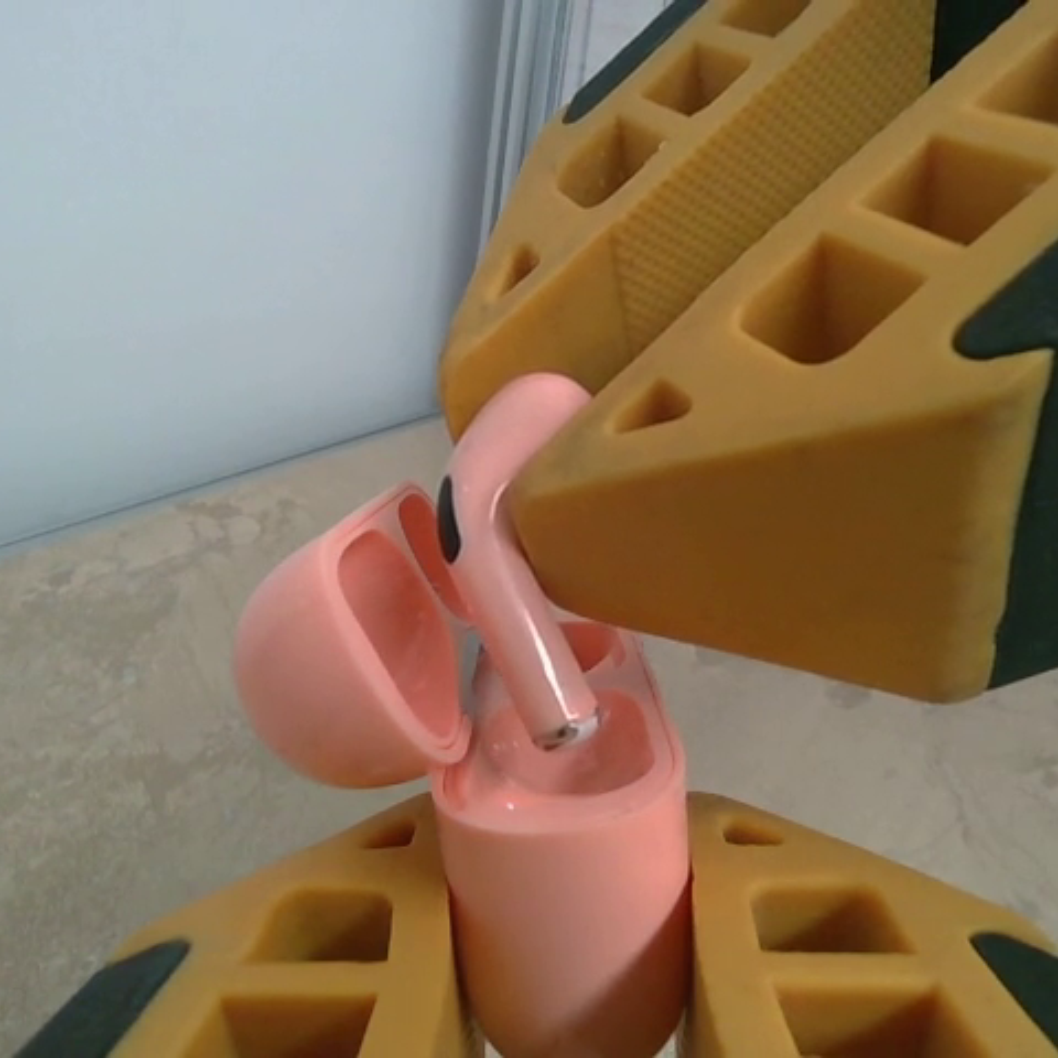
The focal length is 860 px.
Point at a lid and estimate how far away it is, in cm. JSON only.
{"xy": [344, 640], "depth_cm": 6.3}
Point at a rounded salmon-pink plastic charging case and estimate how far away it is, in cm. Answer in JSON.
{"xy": [565, 854], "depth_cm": 6.3}
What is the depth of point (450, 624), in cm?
8.7
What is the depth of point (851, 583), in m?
0.064
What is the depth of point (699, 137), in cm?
8.0
